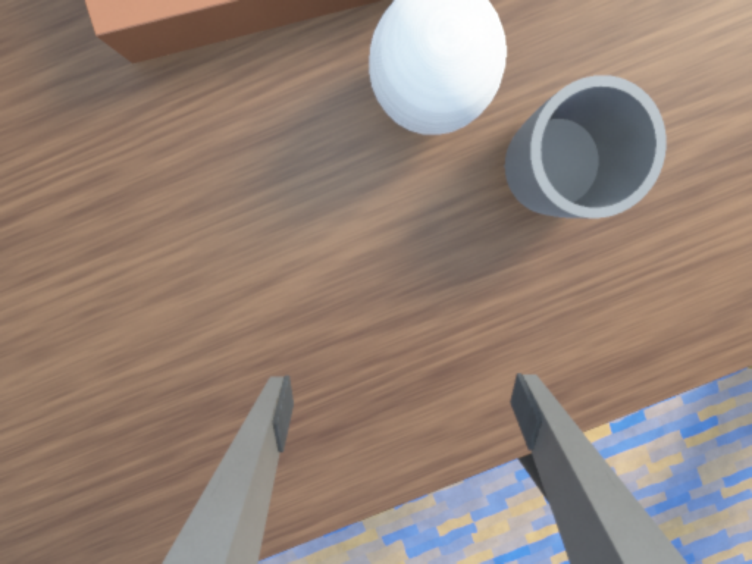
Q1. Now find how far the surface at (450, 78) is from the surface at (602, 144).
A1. Roughly 11 centimeters

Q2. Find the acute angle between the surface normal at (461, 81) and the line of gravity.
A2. Roughly 36 degrees

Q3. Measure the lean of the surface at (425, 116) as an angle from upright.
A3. Roughly 23 degrees

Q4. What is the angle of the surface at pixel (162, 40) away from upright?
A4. Roughly 0 degrees

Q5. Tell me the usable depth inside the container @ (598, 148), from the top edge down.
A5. Roughly 4 centimeters

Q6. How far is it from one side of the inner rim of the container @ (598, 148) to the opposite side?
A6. Roughly 5 centimeters

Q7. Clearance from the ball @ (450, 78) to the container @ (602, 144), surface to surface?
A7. Roughly 2 centimeters

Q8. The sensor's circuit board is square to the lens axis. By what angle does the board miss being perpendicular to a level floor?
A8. Roughly 83 degrees

